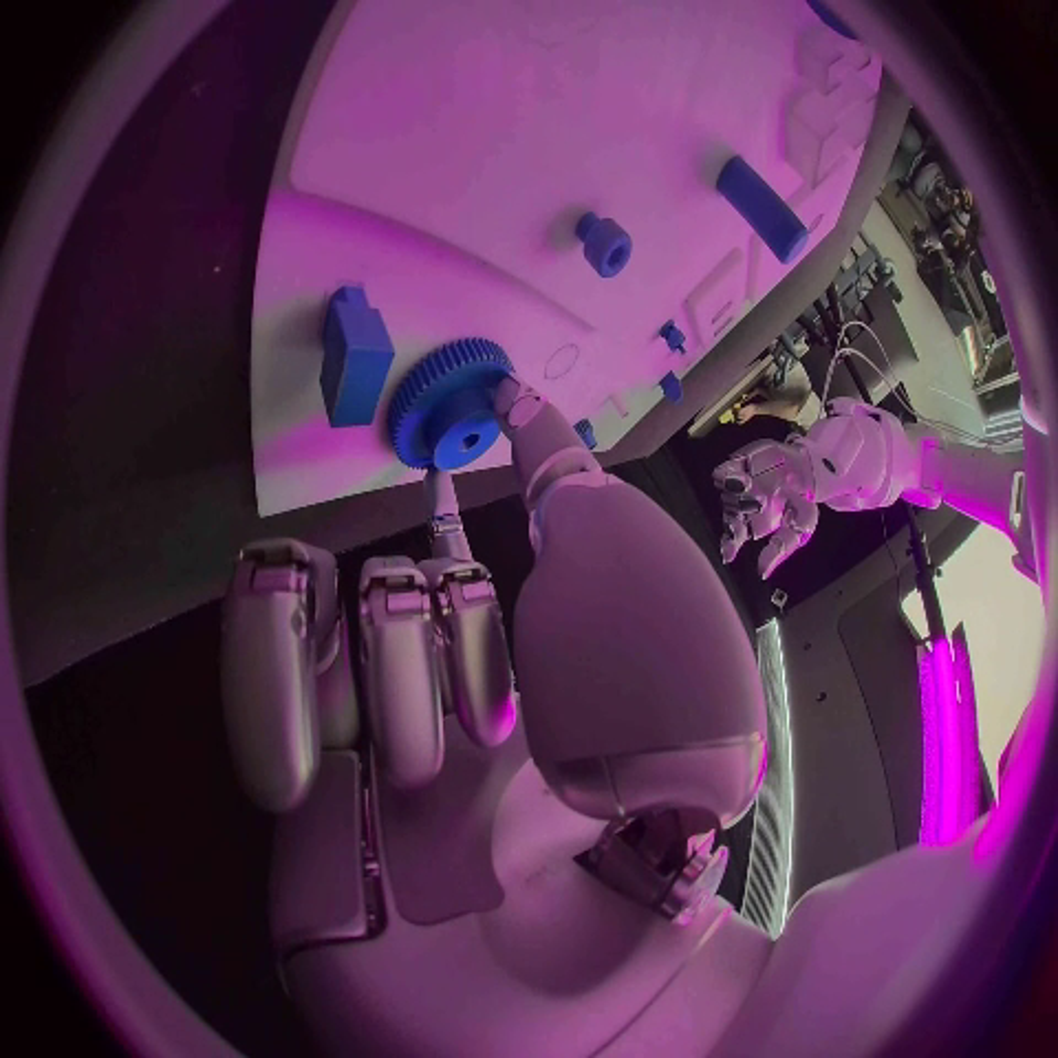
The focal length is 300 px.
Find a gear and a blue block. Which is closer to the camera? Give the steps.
Gear: at (450, 402), depth ≈ 11.4 cm
Blue block: at (353, 355), depth ≈ 5.5 cm
Depths: 5.5 < 11.4
Closer to the camera: blue block
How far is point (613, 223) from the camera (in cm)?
6.5
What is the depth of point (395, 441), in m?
0.116
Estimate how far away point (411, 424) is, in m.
0.113
